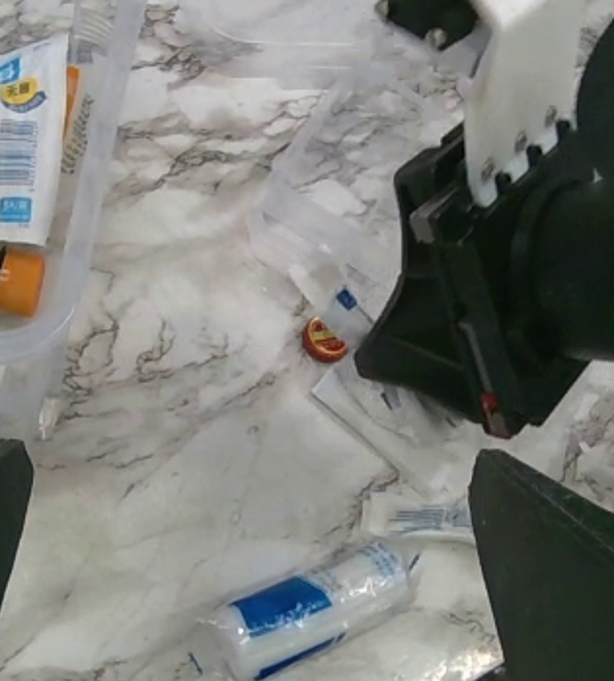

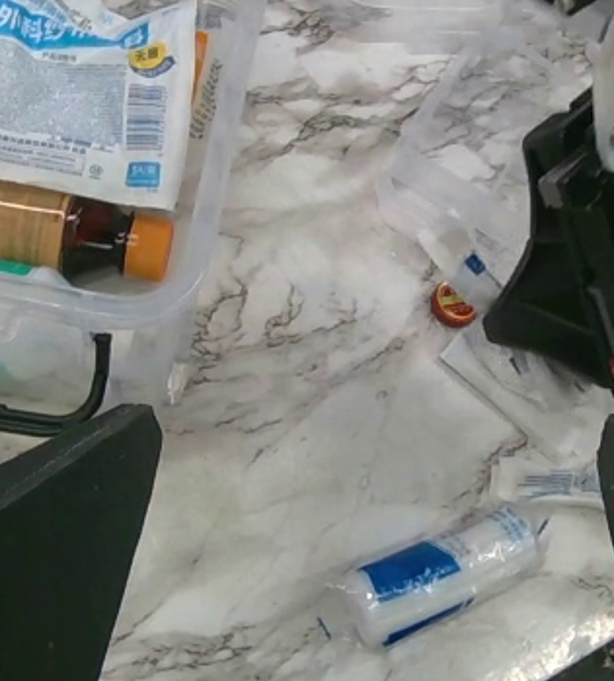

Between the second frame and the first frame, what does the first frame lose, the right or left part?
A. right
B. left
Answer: B
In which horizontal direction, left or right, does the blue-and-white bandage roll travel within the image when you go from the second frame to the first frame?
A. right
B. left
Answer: B
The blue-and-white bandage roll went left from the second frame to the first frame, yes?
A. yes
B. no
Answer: A
